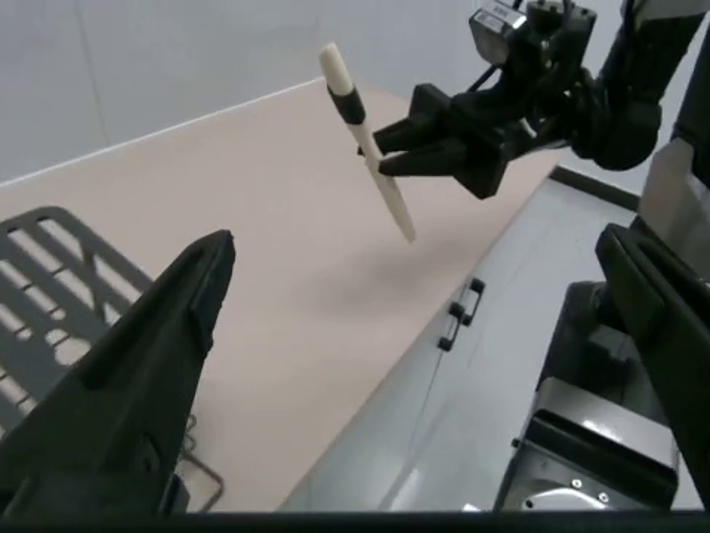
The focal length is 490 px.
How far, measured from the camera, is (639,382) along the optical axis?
50.5 cm

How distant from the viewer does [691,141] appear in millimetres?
415

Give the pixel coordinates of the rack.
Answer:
(15, 310)

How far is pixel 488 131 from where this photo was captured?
0.409 meters

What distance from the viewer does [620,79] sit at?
0.407 metres

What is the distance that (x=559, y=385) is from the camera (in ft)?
1.642

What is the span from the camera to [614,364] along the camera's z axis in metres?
0.526

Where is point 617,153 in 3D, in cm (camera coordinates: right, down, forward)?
(24.1, -10.4, 43.4)

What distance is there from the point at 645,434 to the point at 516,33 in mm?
386

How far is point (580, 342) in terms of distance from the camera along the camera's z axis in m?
0.554

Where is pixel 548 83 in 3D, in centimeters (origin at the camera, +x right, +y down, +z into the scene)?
(16.0, -15.2, 39.7)

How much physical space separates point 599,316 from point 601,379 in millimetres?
93

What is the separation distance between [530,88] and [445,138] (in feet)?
0.266

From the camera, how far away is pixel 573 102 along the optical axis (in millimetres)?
416

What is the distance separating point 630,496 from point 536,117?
0.355m
